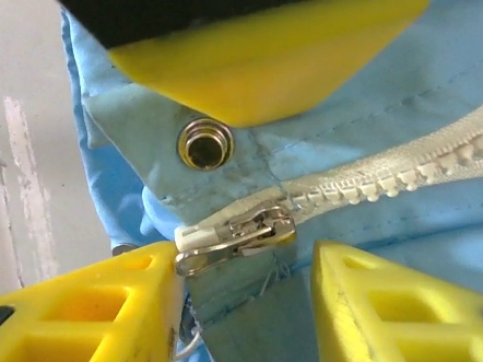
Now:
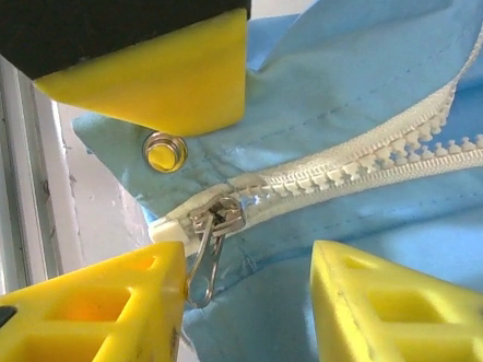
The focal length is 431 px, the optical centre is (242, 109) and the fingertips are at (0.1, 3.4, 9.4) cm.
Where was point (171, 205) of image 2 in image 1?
[206, 211]
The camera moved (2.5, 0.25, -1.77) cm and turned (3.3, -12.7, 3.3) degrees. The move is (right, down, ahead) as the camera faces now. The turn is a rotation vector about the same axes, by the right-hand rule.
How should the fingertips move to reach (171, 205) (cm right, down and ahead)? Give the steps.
Same point in image 1: (206, 211)
Lens distortion: small
Without the rotation = (206, 211) rotated by (-3.3, 12.7, -3.3) degrees = (309, 238)
Disparity in x = 309 − 171 = 138 px
Pixels from centre = 309 − 242 = 67 px
Depth = (focal length × move right − pixels from centre × move ahead) ÷ disparity = (431 × 2.5 − 67 × (-1.77)) ÷ 138 = (1077.5 − (-118.59)) ÷ 138 = 1196.09 ÷ 138 = 8.7 cm
Right of the camera = (x − centre x) × depth ÷ focal length = (171 − 242) × 8.7 ÷ 431 = -1.4 cm
Down from the camera = (y − centre y) × depth ÷ focal length = (205 − 109) × 8.7 ÷ 431 = 1.9 cm
Offset = (right, down, depth) − fingertips = (-1.4, 1.9, 8.7) − (0.1, 3.4, 9.4) = (-1.5, -1.5, -0.7) cm
Would closing now pinch that exact spot? maybe
